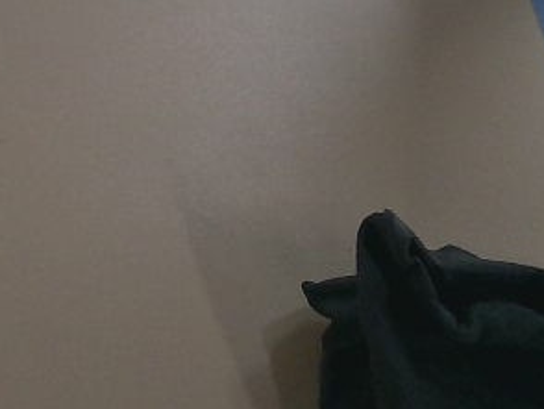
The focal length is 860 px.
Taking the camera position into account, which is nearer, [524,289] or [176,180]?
[524,289]

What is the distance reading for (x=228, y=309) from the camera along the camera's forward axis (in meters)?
0.332

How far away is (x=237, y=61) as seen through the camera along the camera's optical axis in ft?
1.268

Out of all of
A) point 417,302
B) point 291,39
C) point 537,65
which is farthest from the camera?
point 537,65

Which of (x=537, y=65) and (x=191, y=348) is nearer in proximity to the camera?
(x=191, y=348)

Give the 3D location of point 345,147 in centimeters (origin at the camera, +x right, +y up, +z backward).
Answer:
(3.1, 2.5, -38.1)

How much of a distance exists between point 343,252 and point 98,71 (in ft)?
0.422

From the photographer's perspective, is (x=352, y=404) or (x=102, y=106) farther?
(x=102, y=106)

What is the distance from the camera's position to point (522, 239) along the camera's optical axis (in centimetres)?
38.5

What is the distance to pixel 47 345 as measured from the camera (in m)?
0.305

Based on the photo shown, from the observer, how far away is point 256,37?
395mm

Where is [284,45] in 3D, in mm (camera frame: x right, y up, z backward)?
(5, 73, -397)

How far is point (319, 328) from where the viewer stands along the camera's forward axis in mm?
339

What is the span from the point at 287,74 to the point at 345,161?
0.048m

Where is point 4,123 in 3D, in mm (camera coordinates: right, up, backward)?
(-108, 33, -341)

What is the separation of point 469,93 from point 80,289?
207 mm

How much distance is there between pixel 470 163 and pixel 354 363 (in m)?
0.118

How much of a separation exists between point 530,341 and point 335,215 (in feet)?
0.306

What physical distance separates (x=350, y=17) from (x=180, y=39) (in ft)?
0.280

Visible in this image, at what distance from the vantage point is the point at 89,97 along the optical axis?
0.357 m

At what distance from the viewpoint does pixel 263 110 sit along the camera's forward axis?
0.379 metres

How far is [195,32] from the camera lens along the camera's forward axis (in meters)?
0.387

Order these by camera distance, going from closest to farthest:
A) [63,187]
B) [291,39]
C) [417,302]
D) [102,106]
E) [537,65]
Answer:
[417,302], [63,187], [102,106], [291,39], [537,65]
